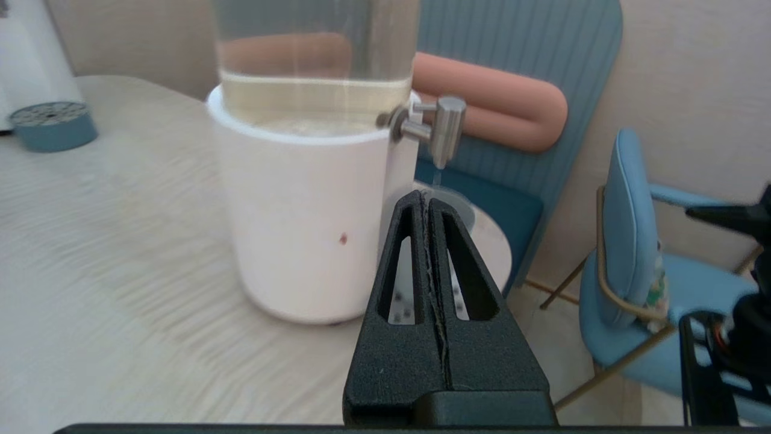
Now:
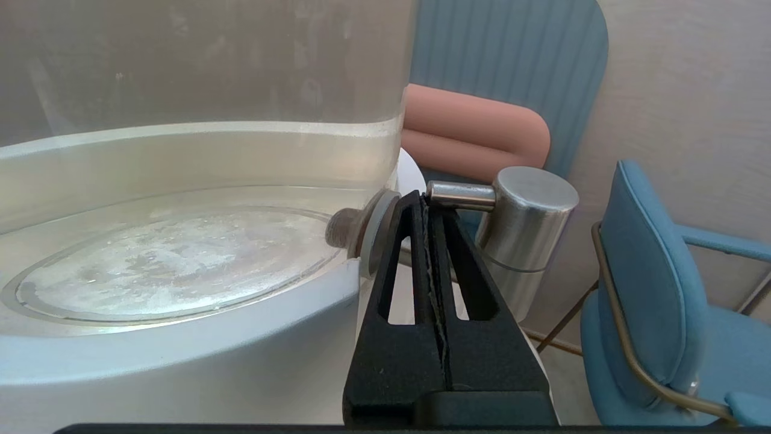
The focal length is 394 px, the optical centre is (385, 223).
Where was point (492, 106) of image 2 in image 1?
[518, 80]
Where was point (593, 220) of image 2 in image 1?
[599, 184]
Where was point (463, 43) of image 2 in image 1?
[496, 24]
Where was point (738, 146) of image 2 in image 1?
[737, 122]
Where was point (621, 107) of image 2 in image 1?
[632, 84]
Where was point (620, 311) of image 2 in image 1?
[603, 250]
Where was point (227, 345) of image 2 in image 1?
[346, 142]
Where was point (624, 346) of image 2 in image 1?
[599, 274]
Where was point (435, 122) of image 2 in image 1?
[468, 92]
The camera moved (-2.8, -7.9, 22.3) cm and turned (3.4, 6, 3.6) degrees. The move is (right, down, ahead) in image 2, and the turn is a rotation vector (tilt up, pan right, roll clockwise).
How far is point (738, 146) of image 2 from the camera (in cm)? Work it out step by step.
Same point in image 1: (737, 122)
Lens distortion: small
Corrected for the turn = (737, 122) rotated by (-3.4, -6, -3.6) degrees = (659, 135)
Disparity in x = 659 - 738 = -79 px
Pixels from centre = 659 - 385 = 274 px
Depth = (focal length · move right - pixels from centre · move ahead) / disparity = (394 · (-2.8) - 274 · 22.3) / (-79) = (-1103.2 - 6110.2) / (-79) = -7213.4 / (-79) = 91.3 cm
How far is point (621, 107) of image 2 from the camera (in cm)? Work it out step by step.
Same point in image 1: (632, 84)
Lens distortion: small
Corrected for the turn = (632, 84) rotated by (-3.4, -6, -3.6) degrees = (566, 104)
Disparity in x = 566 - 621 = -55 px
Pixels from centre = 566 - 385 = 181 px
Depth = (focal length · move right - pixels from centre · move ahead) / disparity = (394 · (-2.8) - 181 · 22.3) / (-55) = (-1103.2 - 4036.3) / (-55) = -5139.5 / (-55) = 93.4 cm
